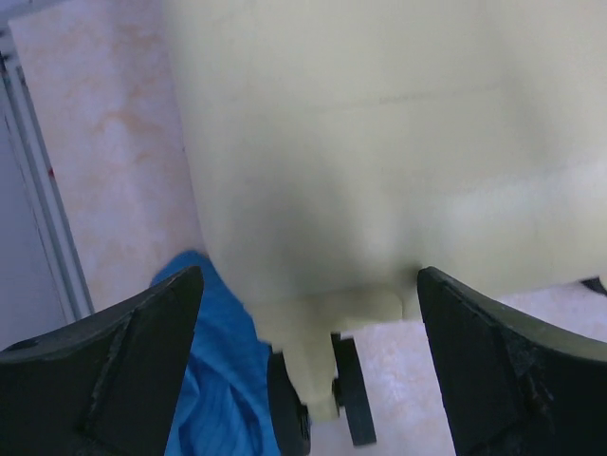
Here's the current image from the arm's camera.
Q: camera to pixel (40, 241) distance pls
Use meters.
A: about 0.407 m
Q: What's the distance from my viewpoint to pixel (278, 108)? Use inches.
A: about 6.0 in
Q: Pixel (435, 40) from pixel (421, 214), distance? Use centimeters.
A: about 7.2 cm
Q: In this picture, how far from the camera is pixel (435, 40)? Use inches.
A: about 6.0 in
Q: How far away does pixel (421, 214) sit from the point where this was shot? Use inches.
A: about 5.9 in
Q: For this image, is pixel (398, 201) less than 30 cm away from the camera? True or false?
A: true
